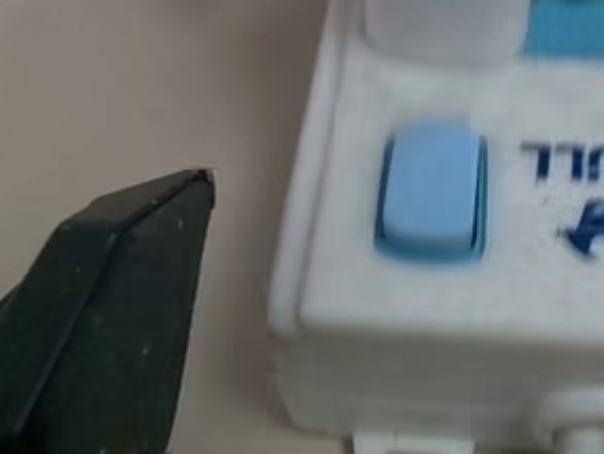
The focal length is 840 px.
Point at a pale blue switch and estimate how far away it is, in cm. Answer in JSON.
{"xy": [429, 191], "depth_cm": 9.6}
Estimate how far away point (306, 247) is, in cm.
9.5
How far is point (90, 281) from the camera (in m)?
0.069
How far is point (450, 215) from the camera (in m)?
0.093
